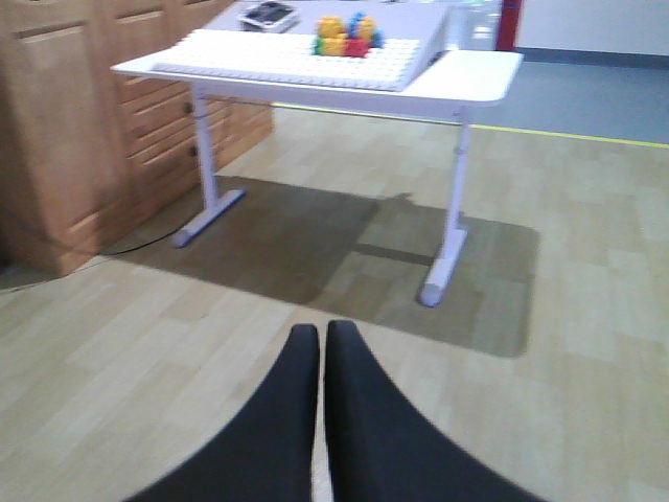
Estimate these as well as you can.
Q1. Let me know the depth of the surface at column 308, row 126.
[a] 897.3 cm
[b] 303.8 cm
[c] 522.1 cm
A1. [b]

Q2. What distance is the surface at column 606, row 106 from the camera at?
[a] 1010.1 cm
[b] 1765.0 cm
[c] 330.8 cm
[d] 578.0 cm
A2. [c]

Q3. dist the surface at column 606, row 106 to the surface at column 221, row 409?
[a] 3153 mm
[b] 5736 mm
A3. [a]

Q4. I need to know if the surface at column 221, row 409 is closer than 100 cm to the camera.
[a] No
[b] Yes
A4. [a]

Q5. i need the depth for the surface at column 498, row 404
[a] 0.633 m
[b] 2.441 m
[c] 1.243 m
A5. [c]

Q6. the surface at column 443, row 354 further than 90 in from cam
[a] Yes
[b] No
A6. [b]

